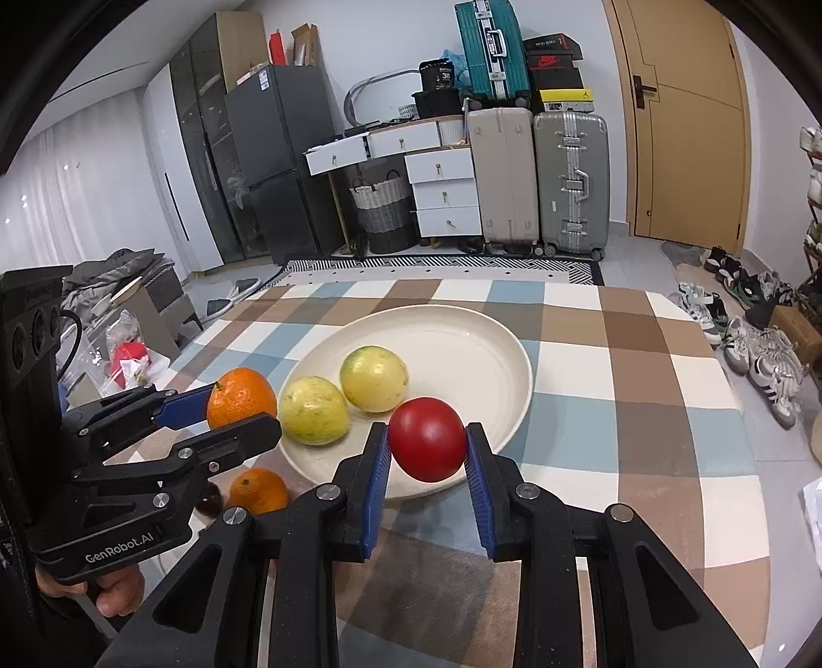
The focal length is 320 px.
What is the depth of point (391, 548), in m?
0.16
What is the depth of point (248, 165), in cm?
160.9
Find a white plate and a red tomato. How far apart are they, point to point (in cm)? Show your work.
White plate: at (461, 358), depth ≈ 26.6 cm
Red tomato: at (426, 432), depth ≈ 10.6 cm
Offset in the image plane ≈ 3.8 cm
Depth offset = 26.6 - 10.6 = 16.0 cm
Total distance = √(offset in the image plane² + depth offset²) = √(3.8² + 16.0²) = 16.4 cm
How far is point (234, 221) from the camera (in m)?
2.09
